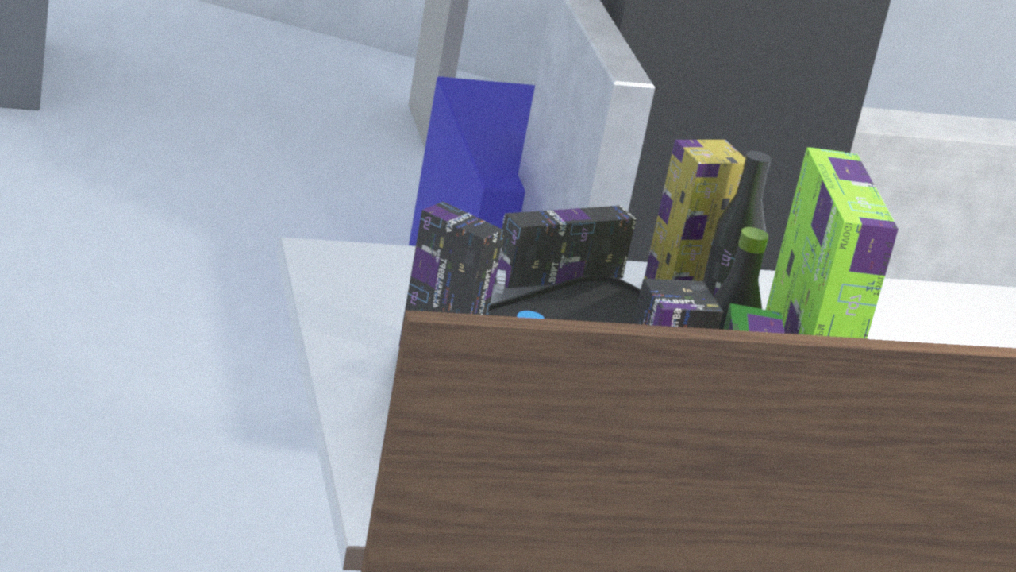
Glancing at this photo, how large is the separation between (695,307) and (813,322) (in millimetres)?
151

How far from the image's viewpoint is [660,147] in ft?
13.132

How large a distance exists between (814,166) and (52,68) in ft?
10.351

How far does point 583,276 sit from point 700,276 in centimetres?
14.6

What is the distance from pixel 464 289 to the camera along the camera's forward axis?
2394 millimetres

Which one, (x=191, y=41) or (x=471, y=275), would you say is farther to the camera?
(x=191, y=41)

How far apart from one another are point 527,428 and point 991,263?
9.447ft

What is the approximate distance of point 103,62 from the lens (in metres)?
5.274

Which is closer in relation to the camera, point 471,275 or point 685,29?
point 471,275

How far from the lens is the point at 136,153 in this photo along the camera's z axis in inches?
190.53

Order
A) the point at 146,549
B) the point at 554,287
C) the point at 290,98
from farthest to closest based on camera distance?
the point at 290,98, the point at 146,549, the point at 554,287

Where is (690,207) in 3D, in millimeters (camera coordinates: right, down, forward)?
(222, -95, 2621)

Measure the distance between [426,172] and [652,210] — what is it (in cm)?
64.6

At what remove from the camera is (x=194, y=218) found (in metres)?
4.603

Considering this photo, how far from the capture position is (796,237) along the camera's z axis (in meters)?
2.445

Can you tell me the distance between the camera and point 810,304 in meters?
2.359

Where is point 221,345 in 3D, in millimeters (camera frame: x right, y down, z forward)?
(-551, 114, 4138)

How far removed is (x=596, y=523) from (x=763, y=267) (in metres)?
2.257

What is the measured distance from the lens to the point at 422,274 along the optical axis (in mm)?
2424

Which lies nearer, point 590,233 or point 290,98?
point 590,233

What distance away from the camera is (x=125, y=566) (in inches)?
135.87

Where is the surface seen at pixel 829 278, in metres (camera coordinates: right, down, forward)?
(0.344, -0.008, 2.305)

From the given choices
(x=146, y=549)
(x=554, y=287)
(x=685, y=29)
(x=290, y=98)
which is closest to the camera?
(x=554, y=287)
